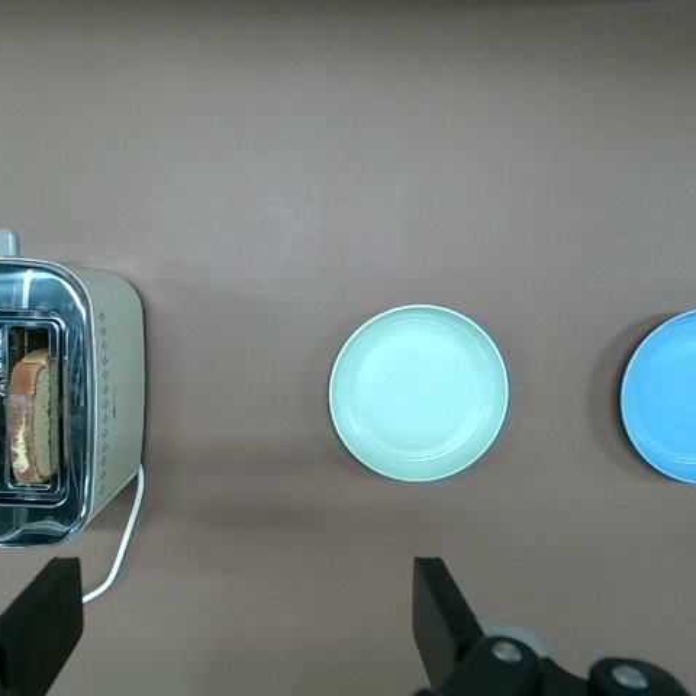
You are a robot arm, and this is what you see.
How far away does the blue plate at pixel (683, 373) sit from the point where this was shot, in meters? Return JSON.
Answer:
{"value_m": 0.63}
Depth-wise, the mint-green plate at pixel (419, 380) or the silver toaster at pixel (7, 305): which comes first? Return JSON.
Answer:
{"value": "silver toaster"}
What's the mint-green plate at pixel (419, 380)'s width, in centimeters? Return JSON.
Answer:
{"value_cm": 20}
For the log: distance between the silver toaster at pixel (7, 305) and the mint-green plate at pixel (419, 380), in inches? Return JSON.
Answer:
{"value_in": 17}
